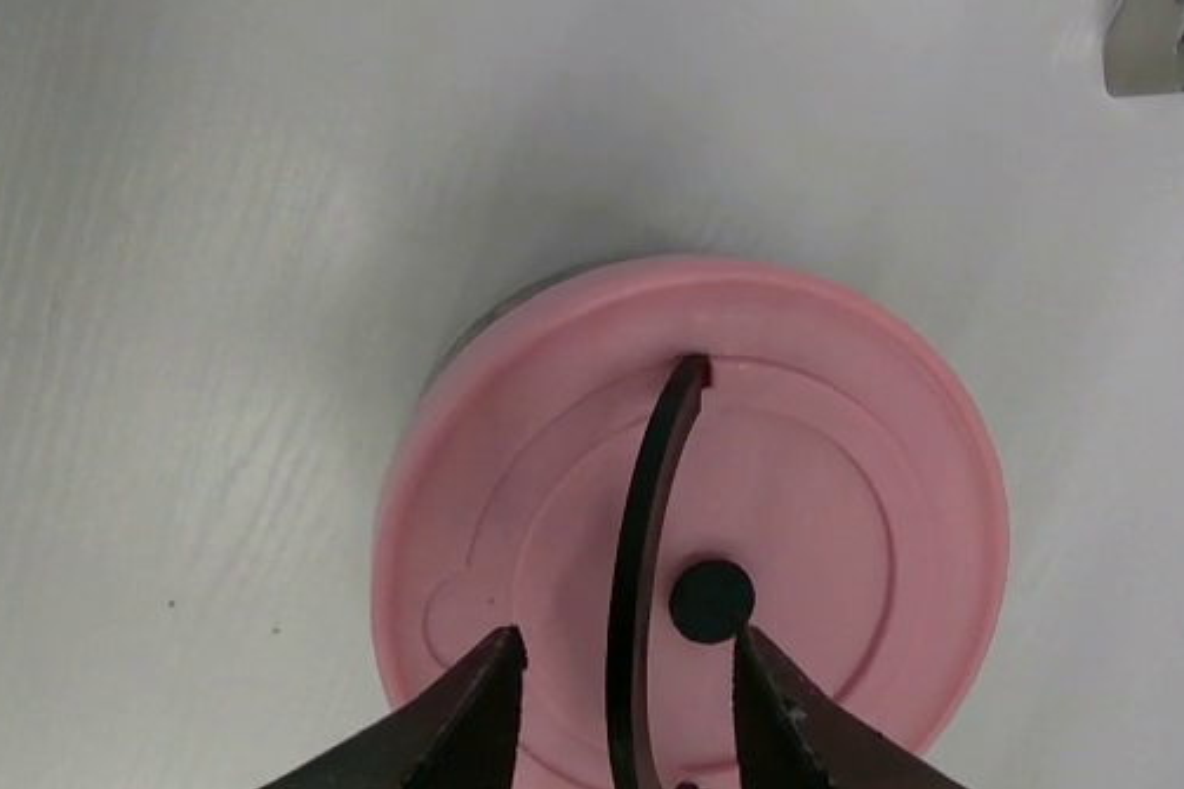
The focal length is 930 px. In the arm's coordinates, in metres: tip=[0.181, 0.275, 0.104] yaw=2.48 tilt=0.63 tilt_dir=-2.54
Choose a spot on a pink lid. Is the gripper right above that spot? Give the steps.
Pink lid: at (841, 472)
Going straight down, the gripper lands at: (621, 639)
Offset right in the picture ≈ 0.047 m
Offset up in the picture ≈ 0.021 m
Picture right, in the arm's axes = (cos(yaw), sin(yaw)) = (cos(2.48), sin(2.48)) = (-0.789, 0.614)
Picture up, in the arm's axes = (-sin(yaw), cos(yaw)) = (-0.614, -0.789)
Move = offset right × picture right + offset up × picture up = 0.047 × (-0.789, 0.614) + 0.021 × (-0.614, -0.789) = (-0.050, 0.012) m
New position = tip + move = (0.181, 0.275) + (-0.050, 0.012) = (0.131, 0.287) m
Length of the move = √((-0.050)² + 0.012²) = 0.051 m
Lined up (within 0.02 m)? 0.051 ≥ 0.02, so no
